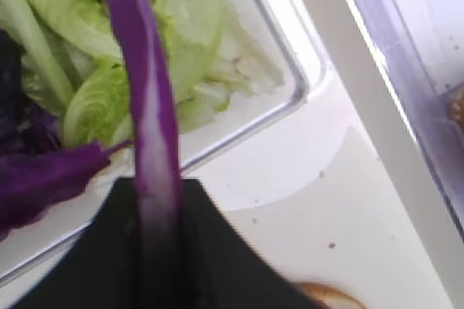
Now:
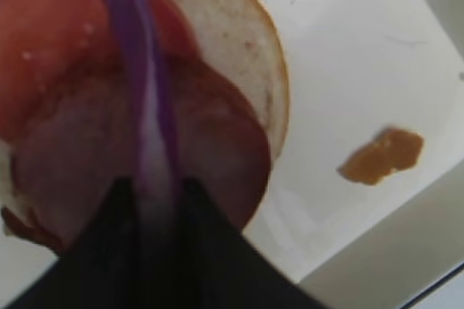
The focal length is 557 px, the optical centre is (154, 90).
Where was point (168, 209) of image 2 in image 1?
on the gripper
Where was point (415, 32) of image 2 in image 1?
out of view
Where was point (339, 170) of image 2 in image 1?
out of view
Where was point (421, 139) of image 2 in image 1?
out of view
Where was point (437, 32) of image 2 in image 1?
out of view
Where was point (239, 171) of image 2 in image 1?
out of view
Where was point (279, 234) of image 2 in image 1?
out of view
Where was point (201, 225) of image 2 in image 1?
on the gripper
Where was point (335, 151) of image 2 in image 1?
out of view
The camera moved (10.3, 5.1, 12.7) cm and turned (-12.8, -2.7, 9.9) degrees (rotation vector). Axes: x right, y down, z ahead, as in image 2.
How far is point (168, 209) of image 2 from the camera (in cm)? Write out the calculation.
Same point in image 1: it moves with the camera, so can't triangulate
Depth by eye ≈ 10.2 cm
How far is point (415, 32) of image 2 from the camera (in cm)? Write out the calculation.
Same point in image 1: out of view, so can't triangulate
Depth by eye ≈ 16.3 cm
